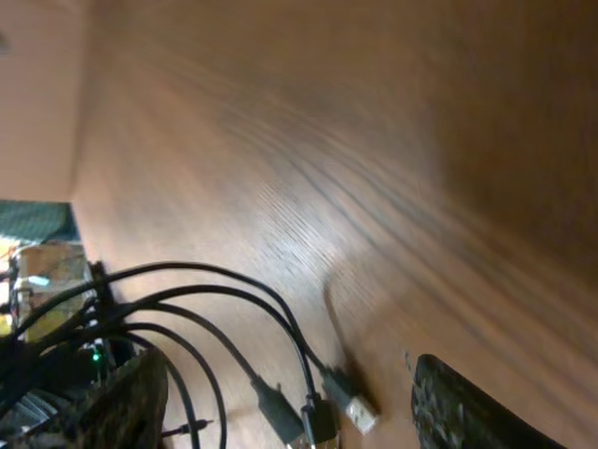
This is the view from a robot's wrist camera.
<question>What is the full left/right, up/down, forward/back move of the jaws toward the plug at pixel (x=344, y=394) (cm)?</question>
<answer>Right: 2.4 centimetres; down: 8.2 centimetres; forward: 6.8 centimetres.</answer>
